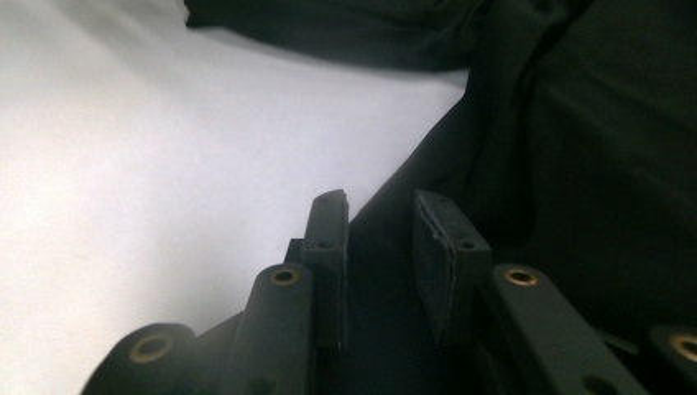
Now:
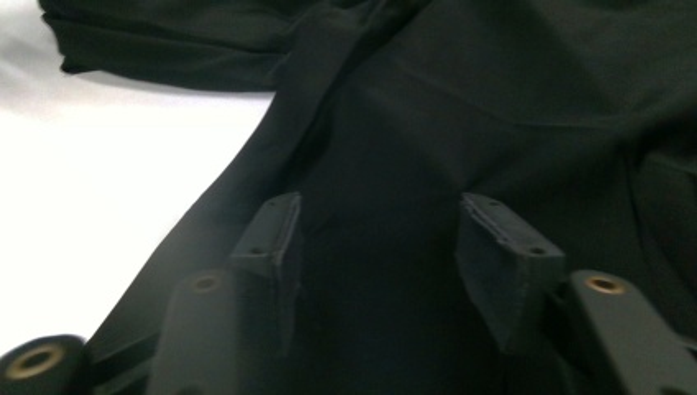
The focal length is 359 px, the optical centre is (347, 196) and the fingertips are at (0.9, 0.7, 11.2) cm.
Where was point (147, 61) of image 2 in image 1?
[279, 24]
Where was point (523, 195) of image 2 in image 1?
out of view
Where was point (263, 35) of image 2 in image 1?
[416, 7]
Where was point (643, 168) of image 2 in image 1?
out of view
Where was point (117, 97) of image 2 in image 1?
[241, 62]
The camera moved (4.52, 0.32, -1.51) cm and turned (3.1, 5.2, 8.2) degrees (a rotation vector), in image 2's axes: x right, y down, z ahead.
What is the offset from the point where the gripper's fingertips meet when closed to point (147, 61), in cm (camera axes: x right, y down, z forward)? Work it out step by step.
In image 1: (279, 24)
Lens distortion: small
Without the rotation = (279, 24) rotated by (-3.1, -5.2, -8.2) degrees = (224, 57)
Disparity in x = 224 - 147 = 77 px
Pixels from centre = 224 - 347 = -123 px
Depth = (focal length * move right - pixels from centre * move ahead) / disparity = (359 * 4.52 - (-123) * (-1.51)) / 77 = (1622.68 - 185.73) / 77 = 1436.95 / 77 = 18.7 cm
Right of the camera ≈ -10.6 cm
Down from the camera ≈ -7.1 cm
Offset = (right, down, depth) - fingertips = (-10.6, -7.1, 18.7) - (0.9, 0.7, 11.2) = (-11.5, -7.8, 7.5) cm
If I closed now, would that point be between the fingertips? no
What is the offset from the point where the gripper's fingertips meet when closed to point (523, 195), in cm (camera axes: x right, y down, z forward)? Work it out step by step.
In image 1: out of view, so can't triangulate
Depth by eye ≈ 13.0 cm
Right of the camera = (x - centre x) * depth / focal length = (523 - 347) * 13.0 / 359 = 6.4 cm
Down from the camera = (y - centre y) * depth / focal length = (195 - 196) * 13.0 / 359 = 0.0 cm
Offset = (right, down, depth) - fingertips = (6.4, 0.0, 13.0) - (0.9, 0.7, 11.2) = (5.5, -0.7, 1.8) cm
If I closed now, would that point be between the fingertips? no
